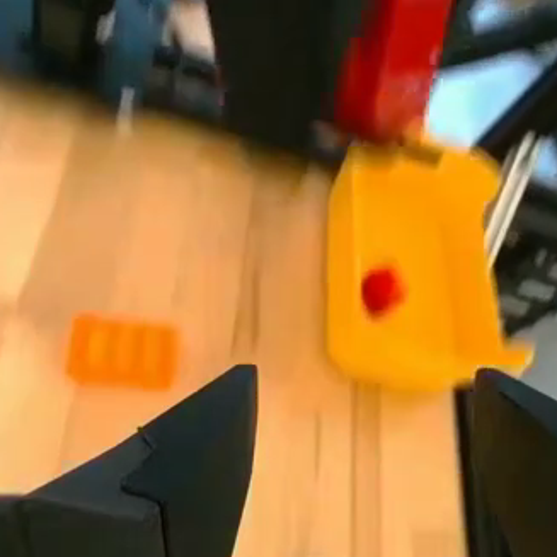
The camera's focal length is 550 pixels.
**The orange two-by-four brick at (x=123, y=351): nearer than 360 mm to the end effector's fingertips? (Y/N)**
Y

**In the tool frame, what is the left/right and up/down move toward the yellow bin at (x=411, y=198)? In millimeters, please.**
84 mm to the right / 38 mm down

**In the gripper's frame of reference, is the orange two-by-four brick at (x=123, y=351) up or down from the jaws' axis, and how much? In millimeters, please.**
93 mm down

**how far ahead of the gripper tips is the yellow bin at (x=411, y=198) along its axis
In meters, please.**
about 0.434 m

